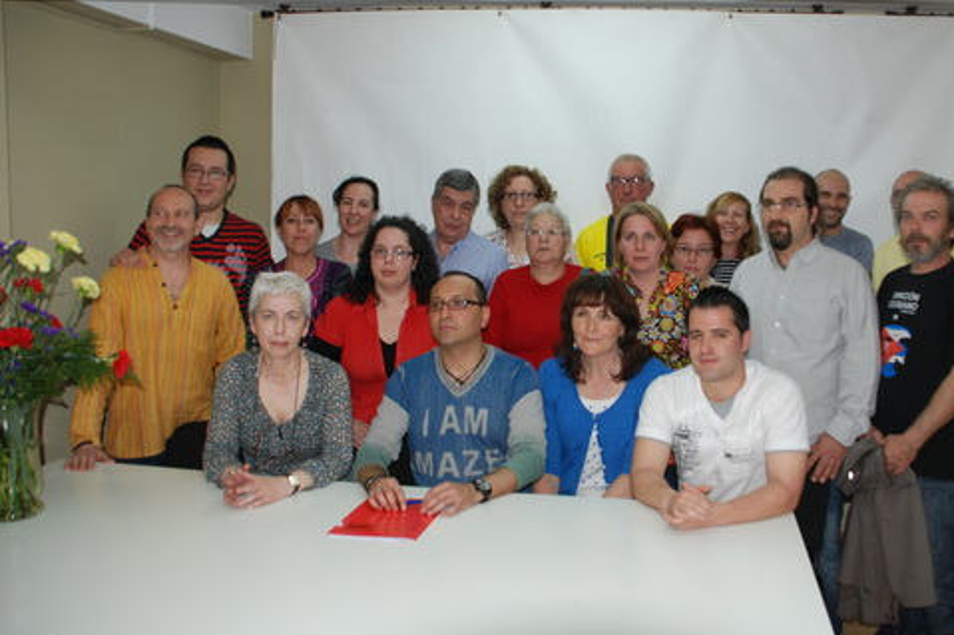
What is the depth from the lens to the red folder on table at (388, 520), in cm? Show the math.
Edges: (342, 520), (434, 519)
Real size across the view ~ 21.7 cm
Apparent size = sqrt((434 - 342)**2 + (520 - 519)**2) = 92 px
Focal length ~ 820 px
Depth = focal length * real size / apparent size = 820 * 21.7 / 92 = 193.4 cm
